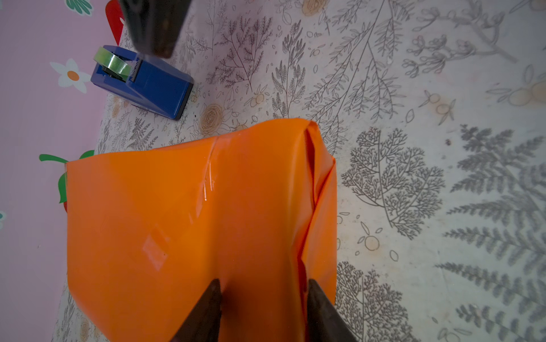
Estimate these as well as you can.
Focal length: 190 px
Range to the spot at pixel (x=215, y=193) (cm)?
around 10.6 centimeters
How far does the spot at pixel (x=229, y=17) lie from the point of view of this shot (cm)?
around 26.2 centimeters
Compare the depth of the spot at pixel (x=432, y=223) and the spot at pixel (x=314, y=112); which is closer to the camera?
the spot at pixel (x=432, y=223)
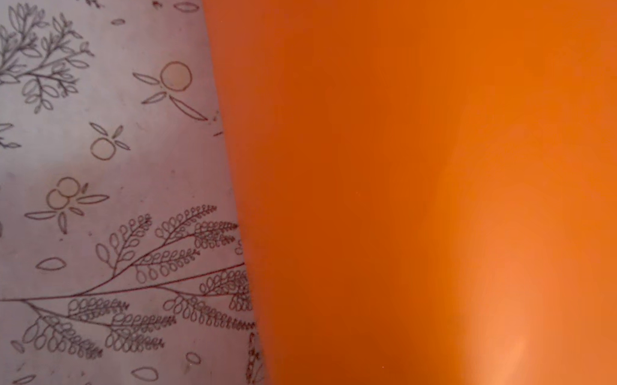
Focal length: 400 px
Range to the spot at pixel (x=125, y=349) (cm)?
around 10.2 centimeters
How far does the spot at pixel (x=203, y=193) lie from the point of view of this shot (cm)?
around 11.3 centimeters
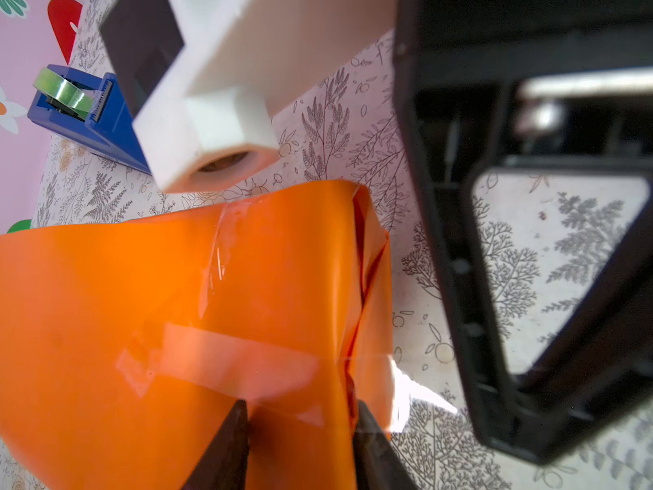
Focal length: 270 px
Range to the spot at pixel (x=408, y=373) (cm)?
around 14.6 centimeters
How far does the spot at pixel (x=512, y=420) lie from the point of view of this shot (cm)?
around 6.4 centimeters
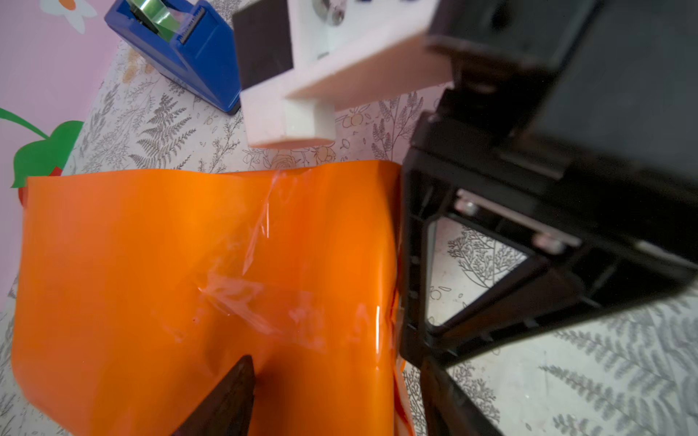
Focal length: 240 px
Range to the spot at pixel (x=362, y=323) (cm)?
around 8.5 centimeters
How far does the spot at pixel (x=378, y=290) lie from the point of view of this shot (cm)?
around 8.5 centimeters
